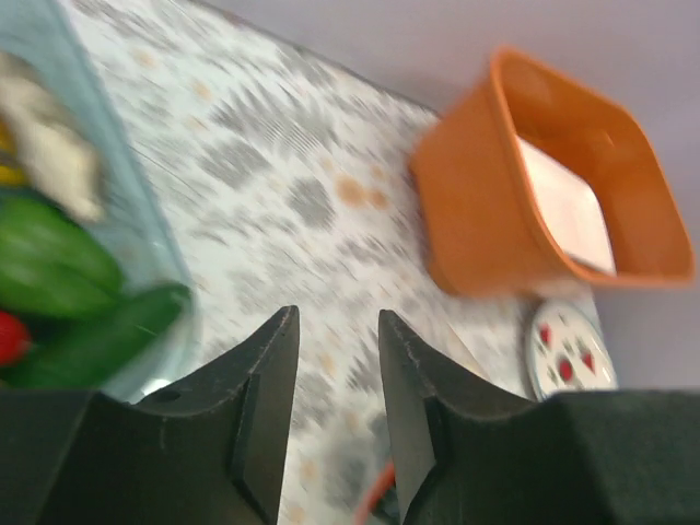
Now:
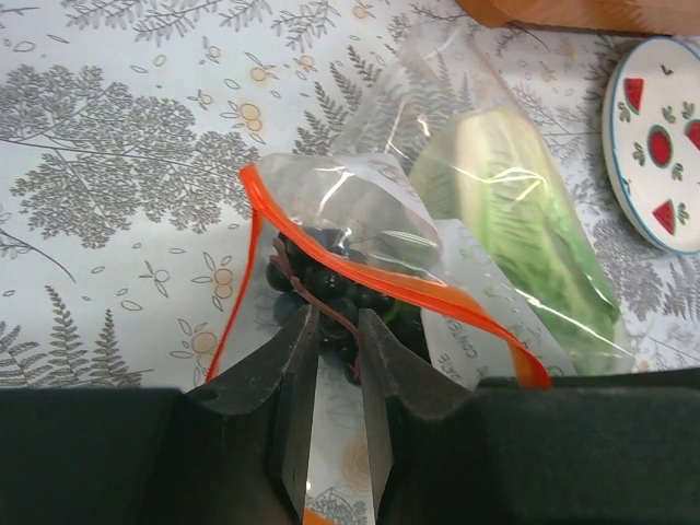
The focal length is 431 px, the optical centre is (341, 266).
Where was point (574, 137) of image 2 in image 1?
[509, 364]
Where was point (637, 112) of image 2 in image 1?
[547, 347]
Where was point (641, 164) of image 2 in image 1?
[553, 380]
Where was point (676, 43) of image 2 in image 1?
[566, 304]
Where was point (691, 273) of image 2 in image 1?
hidden
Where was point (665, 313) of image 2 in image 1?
hidden
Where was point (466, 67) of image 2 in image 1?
[443, 323]
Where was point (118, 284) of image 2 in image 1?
hidden
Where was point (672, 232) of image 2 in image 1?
hidden
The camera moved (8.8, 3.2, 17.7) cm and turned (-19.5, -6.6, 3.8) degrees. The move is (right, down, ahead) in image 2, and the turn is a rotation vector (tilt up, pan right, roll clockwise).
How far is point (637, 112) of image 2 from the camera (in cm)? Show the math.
Match in image 1: (547, 347)
Lens distortion: small
With the camera's turn undone = (547, 347) rotated by (19.5, 6.6, -3.8) degrees = (612, 183)
Shift in y = 183 - 112 = 71 px
Pixels from centre = 183 - 266 = -83 px
Depth = (focal length * move down - pixels from centre * move ahead) / shift = (431 * 3.2 - (-83) * 17.7) / 71 = (1379.2 - (-1469.1)) / 71 = 2848.3 / 71 = 40.1 cm
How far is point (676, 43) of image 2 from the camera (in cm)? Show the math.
Match in image 1: (566, 304)
Lens distortion: small
With the camera's turn undone = (566, 304) rotated by (19.5, 6.6, -3.8) degrees = (641, 133)
Shift in y = 133 - 43 = 90 px
Pixels from centre = 133 - 266 = -133 px
Depth = (focal length * move down - pixels from centre * move ahead) / shift = (431 * 3.2 - (-133) * 17.7) / 90 = (1379.2 - (-2354.1)) / 90 = 3733.3 / 90 = 41.5 cm
